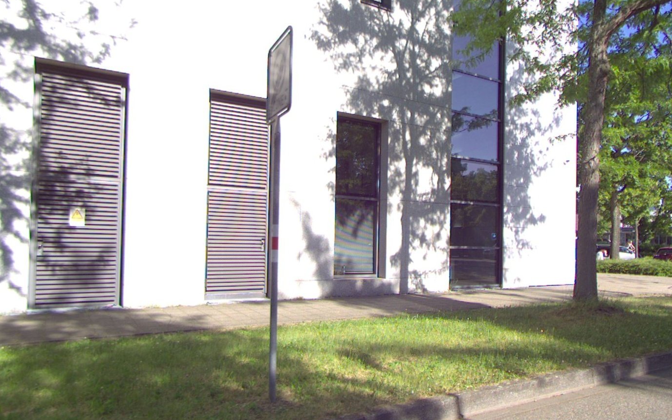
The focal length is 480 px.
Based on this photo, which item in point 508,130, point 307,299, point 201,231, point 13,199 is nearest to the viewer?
point 13,199

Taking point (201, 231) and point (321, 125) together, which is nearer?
point (201, 231)

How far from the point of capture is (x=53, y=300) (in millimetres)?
8535

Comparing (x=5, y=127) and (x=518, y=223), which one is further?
(x=518, y=223)

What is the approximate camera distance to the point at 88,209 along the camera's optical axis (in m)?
8.96

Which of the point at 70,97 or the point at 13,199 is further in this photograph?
the point at 70,97

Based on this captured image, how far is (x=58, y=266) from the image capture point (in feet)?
28.3

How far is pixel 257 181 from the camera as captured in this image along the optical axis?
10645mm

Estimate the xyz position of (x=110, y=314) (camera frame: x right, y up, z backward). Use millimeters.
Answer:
(-3929, -1746, -8358)

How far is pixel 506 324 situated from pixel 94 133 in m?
7.91

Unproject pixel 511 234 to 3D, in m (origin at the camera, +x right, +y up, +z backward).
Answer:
(5.28, -0.73, -14.39)

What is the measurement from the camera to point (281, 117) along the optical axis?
392 centimetres

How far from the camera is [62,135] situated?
873cm

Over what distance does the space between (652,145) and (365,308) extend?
18246 mm

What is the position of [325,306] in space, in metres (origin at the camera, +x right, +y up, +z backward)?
(-0.21, -1.84, -9.45)

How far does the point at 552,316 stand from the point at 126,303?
7543 millimetres

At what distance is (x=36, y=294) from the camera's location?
333 inches

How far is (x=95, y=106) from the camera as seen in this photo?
29.7 ft

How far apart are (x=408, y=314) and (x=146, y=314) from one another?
4719 mm

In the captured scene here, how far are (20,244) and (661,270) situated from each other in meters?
22.2

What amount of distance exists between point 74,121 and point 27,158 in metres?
1.01

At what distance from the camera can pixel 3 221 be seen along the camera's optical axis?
26.3ft

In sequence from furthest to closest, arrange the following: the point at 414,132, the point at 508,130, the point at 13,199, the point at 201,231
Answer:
1. the point at 508,130
2. the point at 414,132
3. the point at 201,231
4. the point at 13,199
